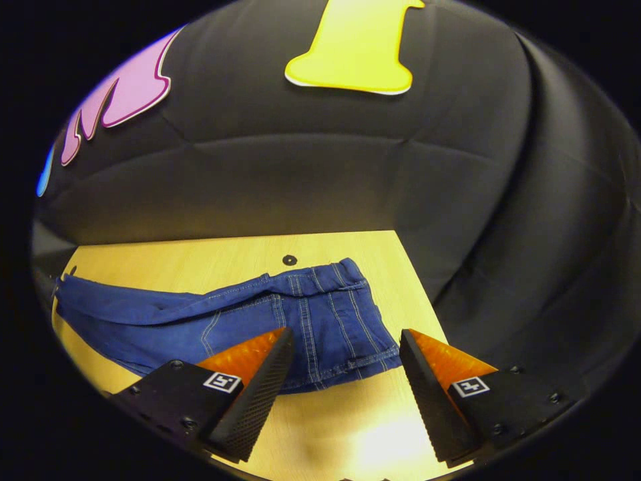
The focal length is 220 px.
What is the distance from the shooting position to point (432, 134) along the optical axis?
0.839 ft

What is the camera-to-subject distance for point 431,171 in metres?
0.306

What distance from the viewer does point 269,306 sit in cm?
23.8

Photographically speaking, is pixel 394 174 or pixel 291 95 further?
pixel 394 174

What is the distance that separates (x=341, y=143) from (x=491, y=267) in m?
0.421

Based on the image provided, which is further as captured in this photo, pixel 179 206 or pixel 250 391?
pixel 179 206

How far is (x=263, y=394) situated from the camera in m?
0.076

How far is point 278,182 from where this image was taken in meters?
0.314

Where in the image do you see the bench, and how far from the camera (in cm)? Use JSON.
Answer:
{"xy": [183, 257], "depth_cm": 36.4}

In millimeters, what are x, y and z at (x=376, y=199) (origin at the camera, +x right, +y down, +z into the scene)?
(94, -80, 350)

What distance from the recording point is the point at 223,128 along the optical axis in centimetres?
23.1

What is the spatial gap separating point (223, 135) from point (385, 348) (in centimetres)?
35.7

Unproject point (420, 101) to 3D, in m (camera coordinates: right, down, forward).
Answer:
(0.131, -0.224, 0.216)

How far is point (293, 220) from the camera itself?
38.3 centimetres

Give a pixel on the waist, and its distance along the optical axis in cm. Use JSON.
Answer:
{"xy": [344, 321], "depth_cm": 21.8}

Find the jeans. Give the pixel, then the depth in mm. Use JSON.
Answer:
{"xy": [218, 324], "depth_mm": 238}

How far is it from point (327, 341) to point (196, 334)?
177 mm

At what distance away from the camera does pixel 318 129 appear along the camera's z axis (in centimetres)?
25.1

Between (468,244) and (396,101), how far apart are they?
393 mm

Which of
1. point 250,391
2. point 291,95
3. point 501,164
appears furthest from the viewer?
point 501,164
